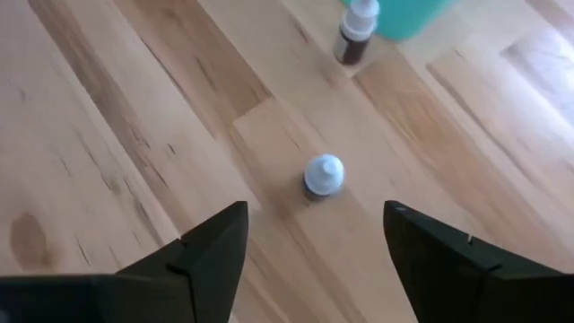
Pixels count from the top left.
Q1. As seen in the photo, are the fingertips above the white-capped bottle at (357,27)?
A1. No.

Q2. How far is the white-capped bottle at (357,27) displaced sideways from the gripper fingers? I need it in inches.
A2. Estimate: 0.9 inches right.

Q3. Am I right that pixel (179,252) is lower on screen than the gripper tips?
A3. Yes.

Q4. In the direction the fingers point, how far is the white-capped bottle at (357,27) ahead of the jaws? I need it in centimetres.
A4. 6.9 centimetres forward.

